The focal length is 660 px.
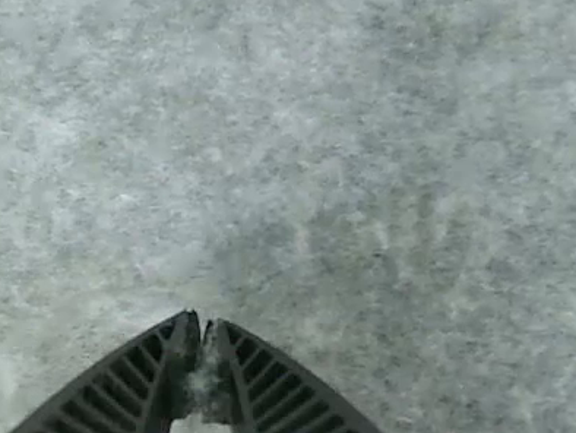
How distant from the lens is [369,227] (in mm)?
164

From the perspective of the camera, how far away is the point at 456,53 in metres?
0.17

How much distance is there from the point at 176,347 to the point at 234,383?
1.4 centimetres

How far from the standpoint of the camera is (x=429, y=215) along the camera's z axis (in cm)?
16.5

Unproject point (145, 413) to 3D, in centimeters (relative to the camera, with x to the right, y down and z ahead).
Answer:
(-2.2, 3.1, 10.2)

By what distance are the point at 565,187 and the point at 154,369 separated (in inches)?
4.38

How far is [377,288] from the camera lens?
16.1cm

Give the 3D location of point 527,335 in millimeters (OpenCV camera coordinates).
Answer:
(57, 29, 160)

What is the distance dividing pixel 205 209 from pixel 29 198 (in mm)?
44

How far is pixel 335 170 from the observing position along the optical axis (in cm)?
16.7

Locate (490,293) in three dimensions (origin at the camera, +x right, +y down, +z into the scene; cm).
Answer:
(4.9, 1.9, 16.2)

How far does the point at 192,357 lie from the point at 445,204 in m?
0.08

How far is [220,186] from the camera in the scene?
165mm

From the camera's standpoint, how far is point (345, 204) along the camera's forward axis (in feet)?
0.54

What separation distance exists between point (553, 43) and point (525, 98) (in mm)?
17

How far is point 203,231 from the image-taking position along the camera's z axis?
0.534 ft

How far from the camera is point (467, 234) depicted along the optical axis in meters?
0.17

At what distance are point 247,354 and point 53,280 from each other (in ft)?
0.20
